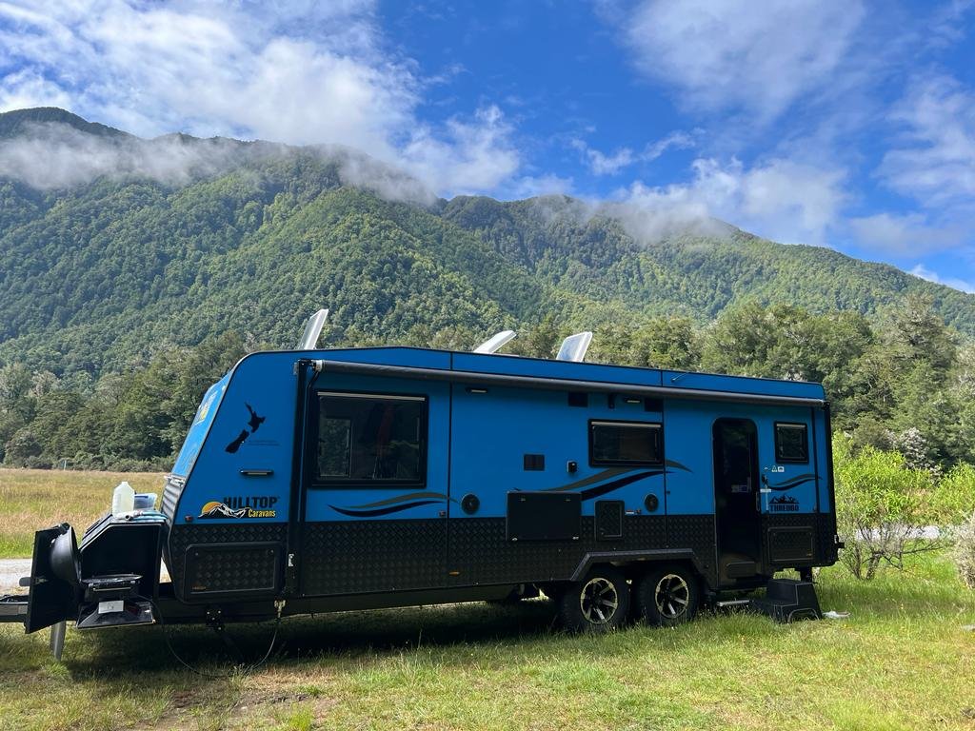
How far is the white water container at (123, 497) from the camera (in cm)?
656.2
